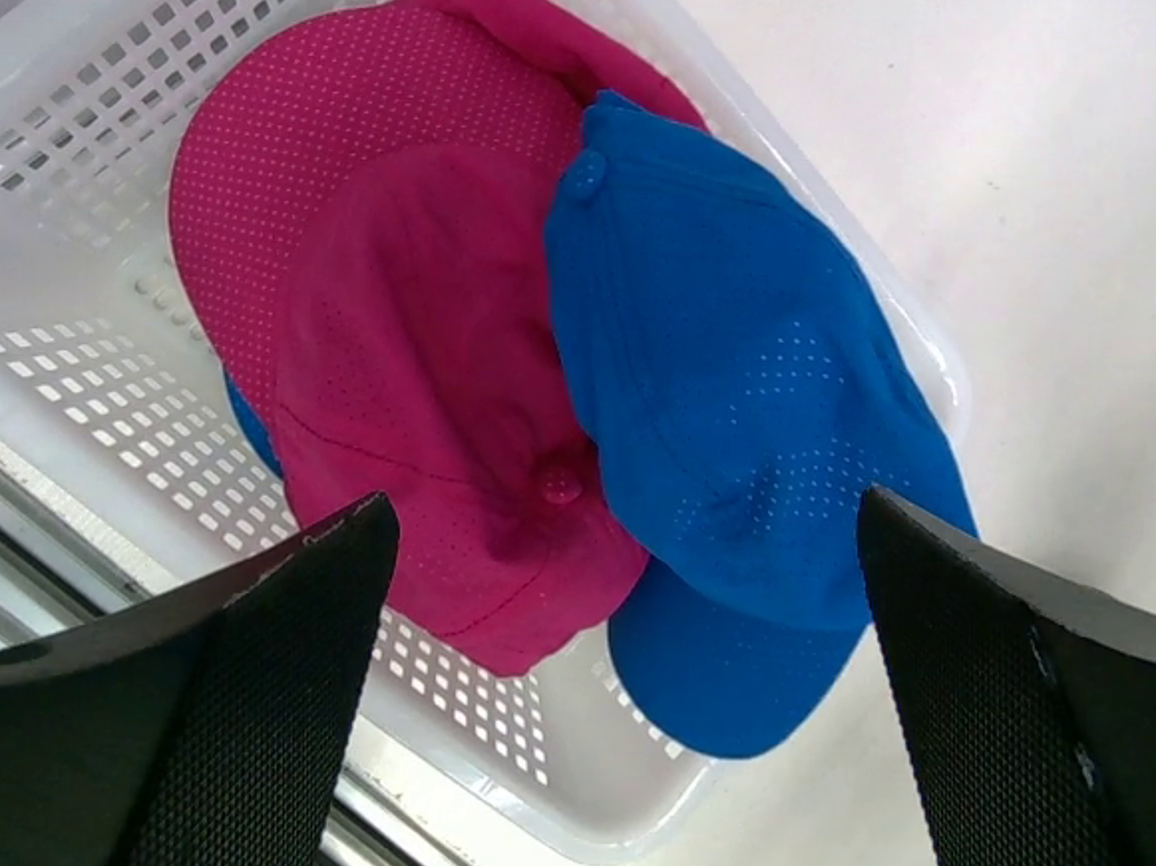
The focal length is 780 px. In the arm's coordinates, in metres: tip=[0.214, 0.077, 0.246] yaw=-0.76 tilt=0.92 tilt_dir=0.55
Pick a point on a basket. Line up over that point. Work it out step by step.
Basket: pixel (587, 737)
Where the gripper would land: (511, 458)
Gap right in the picture ≈ 0.042 m
Gap up in the picture ≈ -0.127 m
Picture right, in the arm's axes = (cos(yaw), sin(yaw)) = (cos(-0.76), sin(-0.76)) = (0.725, -0.689)
Picture up, in the arm's axes = (-sin(yaw), cos(yaw)) = (0.689, 0.725)
Move = gap right × picture right + gap up × picture up = 0.042 × (0.725, -0.689) + (-0.127) × (0.689, 0.725) = (-0.057, -0.121) m
Target = tip + move = (0.214, 0.077) + (-0.057, -0.121) = (0.157, -0.044) m
Distance to move = √((-0.057)² + (-0.121)²) = 0.134 m
Lined up before the move (within 0.02 m)? 0.134 ≥ 0.02, so no
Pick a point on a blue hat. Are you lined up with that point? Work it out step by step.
Blue hat: pixel (747, 405)
Where the gripper would land: (511, 458)
Gap right in the picture ≈ 0.050 m
Gap up in the picture ≈ 0.019 m
Picture right, in the arm's axes = (cos(yaw), sin(yaw)) = (cos(-0.76), sin(-0.76)) = (0.725, -0.689)
Picture up, in the arm's axes = (-sin(yaw), cos(yaw)) = (0.689, 0.725)
Move = gap right × picture right + gap up × picture up = 0.050 × (0.725, -0.689) + 0.019 × (0.689, 0.725) = (0.049, -0.021) m
Target = tip + move = (0.214, 0.077) + (0.049, -0.021) = (0.263, 0.056) m
Distance to move = √(0.049² + (-0.021)²) = 0.053 m
Lined up (within 0.02 m)? 0.053 ≥ 0.02, so no
